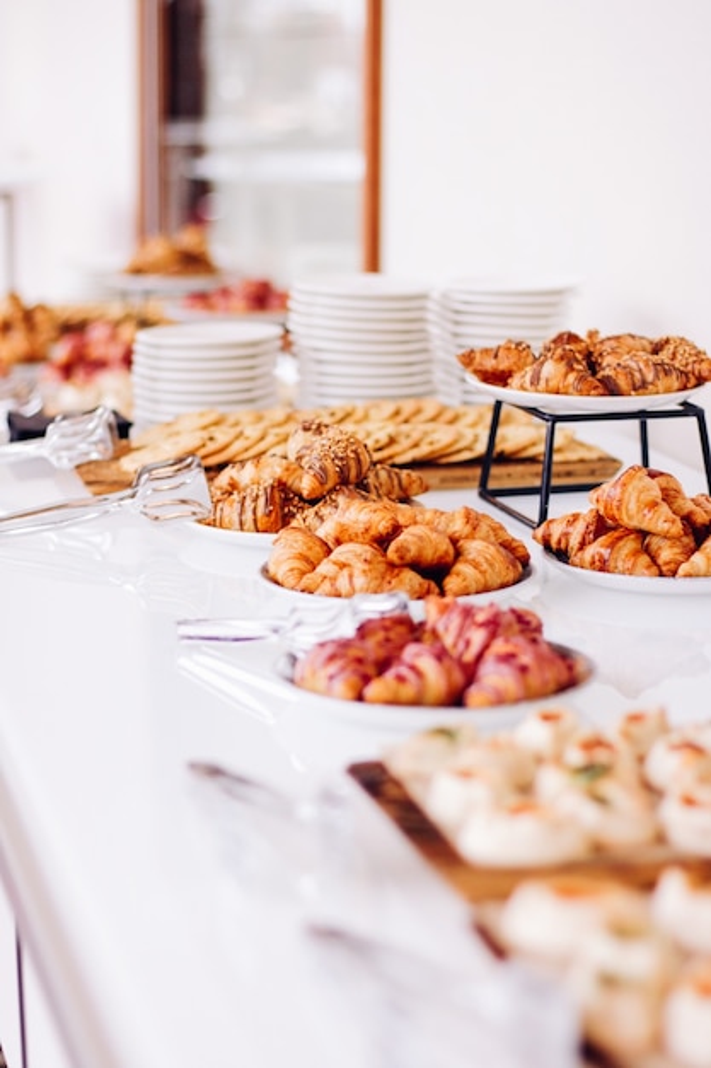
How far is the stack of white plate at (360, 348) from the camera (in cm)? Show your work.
Opposite edges: (290, 340), (430, 340)
Actual span ≈ 19.2 cm
Span in pixels = 430 − 290 = 140 px
Focal length ≈ 1490 px
Depth = focal length × actual span / span in pixels = 1490 × 19.2 / 140 = 204.3 cm
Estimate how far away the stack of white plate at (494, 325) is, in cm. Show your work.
Opposite edges: (429, 326), (566, 326)
Actual span ≈ 18.8 cm
Span in pixels = 566 − 429 = 137 px
Depth = focal length × actual span / span in pixels = 1490 × 18.8 / 137 = 204.5 cm
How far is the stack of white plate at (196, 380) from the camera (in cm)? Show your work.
Opposite edges: (131, 378), (278, 359)
Actual span ≈ 19.8 cm
Span in pixels = √((278 − 131)² + (378 − 359)²) = 148 px
Depth = focal length × actual span / span in pixels = 1490 × 19.8 / 148 = 199.3 cm
